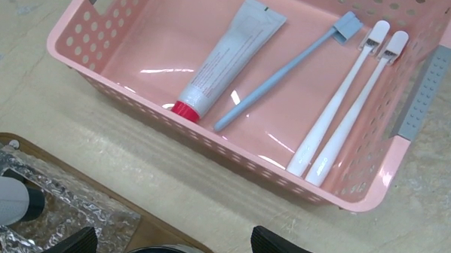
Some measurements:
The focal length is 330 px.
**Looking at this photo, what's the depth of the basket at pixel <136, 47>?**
That's 368 mm.

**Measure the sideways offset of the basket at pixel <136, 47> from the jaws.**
It comes to 42 mm left.

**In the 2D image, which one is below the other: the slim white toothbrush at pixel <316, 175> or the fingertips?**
The fingertips appear below the slim white toothbrush at pixel <316, 175> in the 2D image.

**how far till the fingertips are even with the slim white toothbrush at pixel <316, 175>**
122 mm from the fingertips.

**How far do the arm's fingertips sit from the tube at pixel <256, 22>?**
It's 269 mm.

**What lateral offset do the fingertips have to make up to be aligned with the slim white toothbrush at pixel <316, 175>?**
130 mm right, more or less.

